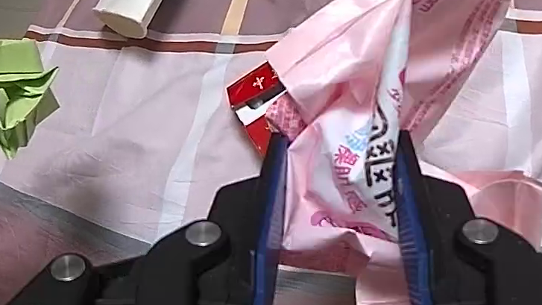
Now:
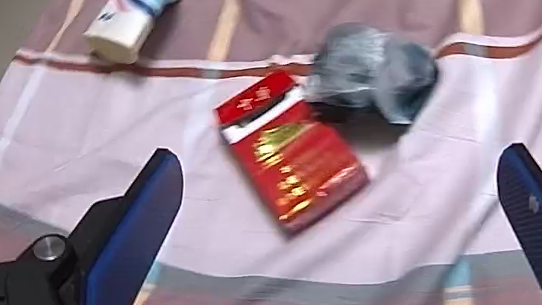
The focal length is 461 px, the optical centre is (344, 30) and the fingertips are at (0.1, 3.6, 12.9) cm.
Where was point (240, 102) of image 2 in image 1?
[255, 79]
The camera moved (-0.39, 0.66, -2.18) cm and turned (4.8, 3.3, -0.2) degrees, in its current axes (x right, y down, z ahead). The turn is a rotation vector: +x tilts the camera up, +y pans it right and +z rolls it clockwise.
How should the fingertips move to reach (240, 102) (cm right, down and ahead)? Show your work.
Same point in image 1: (255, 79)
Lens distortion: small
Corrected for the turn = (255, 79) rotated by (-4.8, -3.3, 0.2) degrees = (226, 119)
Shift in y = 119 - 102 = 17 px
Pixels from centre = 119 - 30 = 89 px
Depth = (focal length * move down - pixels from centre * move ahead) / shift = (461 * 0.66 - 89 * (-2.18)) / 17 = (304.26 - (-194.02)) / 17 = 498.28 / 17 = 29.3 cm
Right of the camera ≈ -6.8 cm
Down from the camera ≈ 4.7 cm
From the fingertips = (right, down, depth) - fingertips = (-6.8, 4.7, 29.3) - (0.1, 3.6, 12.9) = (-6.9, 1.1, 16.4) cm
Between the fingers? no
